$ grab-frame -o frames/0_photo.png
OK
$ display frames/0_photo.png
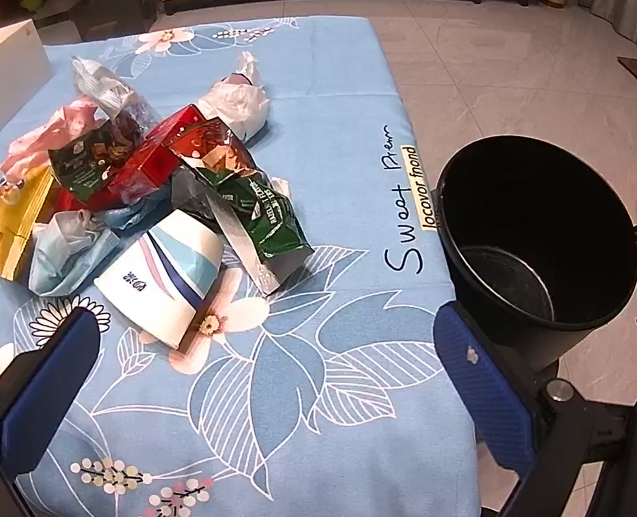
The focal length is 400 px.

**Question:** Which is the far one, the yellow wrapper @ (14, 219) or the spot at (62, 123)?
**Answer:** The spot at (62, 123)

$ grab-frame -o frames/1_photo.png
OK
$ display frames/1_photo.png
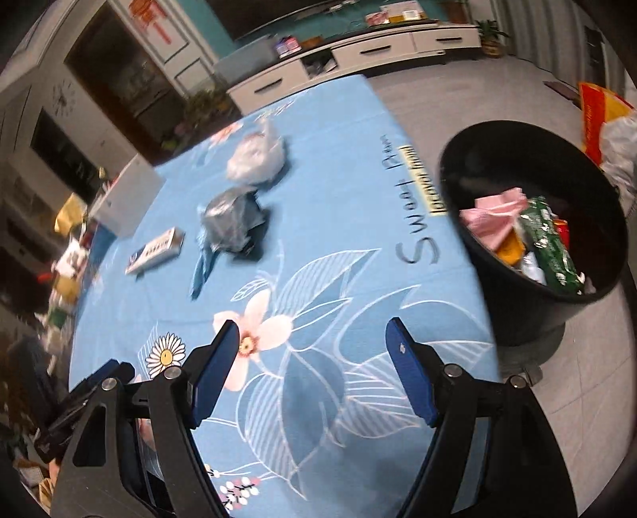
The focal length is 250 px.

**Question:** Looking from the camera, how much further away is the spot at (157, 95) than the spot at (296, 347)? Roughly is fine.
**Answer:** 243 cm

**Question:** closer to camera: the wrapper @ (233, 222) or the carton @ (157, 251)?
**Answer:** The wrapper

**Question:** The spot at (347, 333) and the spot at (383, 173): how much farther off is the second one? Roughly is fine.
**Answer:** 7 cm

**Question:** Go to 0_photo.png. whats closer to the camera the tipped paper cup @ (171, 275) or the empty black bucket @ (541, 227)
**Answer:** The tipped paper cup

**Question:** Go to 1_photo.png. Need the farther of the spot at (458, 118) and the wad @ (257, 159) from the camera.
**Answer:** The spot at (458, 118)

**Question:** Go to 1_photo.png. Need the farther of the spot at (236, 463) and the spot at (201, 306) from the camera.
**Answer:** The spot at (201, 306)

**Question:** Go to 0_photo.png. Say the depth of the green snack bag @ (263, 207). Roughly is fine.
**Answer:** 27 cm

